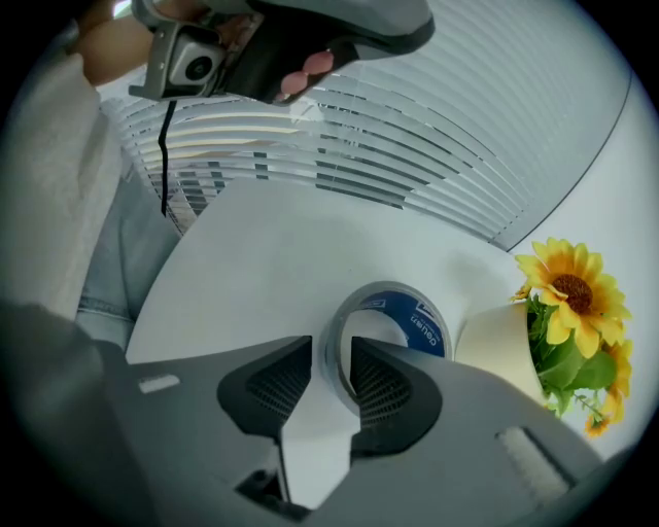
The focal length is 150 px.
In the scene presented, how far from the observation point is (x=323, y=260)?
0.556 feet

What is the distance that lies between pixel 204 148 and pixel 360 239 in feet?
1.065

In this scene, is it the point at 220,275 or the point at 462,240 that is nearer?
the point at 220,275

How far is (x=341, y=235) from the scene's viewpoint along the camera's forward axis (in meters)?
0.194

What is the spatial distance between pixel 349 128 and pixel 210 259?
0.834 ft

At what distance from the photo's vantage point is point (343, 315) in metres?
0.111

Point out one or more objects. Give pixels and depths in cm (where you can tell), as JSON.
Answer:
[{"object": "sunflowers", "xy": [571, 288]}, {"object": "white worktop", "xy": [258, 247], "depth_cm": 16.2}, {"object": "cream pot", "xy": [493, 334]}]

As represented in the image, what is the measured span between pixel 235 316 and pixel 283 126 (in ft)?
0.863

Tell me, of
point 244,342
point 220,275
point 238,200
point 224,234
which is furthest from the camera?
point 238,200

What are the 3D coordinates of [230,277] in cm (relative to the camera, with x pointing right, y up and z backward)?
(-10.1, -1.7, -13.9)

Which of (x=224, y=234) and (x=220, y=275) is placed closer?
(x=220, y=275)

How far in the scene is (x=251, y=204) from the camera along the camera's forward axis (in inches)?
7.63

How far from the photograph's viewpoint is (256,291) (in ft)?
0.453

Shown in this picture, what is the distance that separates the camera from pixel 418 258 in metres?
0.200

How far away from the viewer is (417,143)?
0.190 metres

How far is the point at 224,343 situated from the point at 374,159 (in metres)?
0.310

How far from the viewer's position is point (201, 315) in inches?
4.50

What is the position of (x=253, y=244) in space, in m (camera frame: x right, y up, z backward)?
(-0.086, 0.018, -0.163)
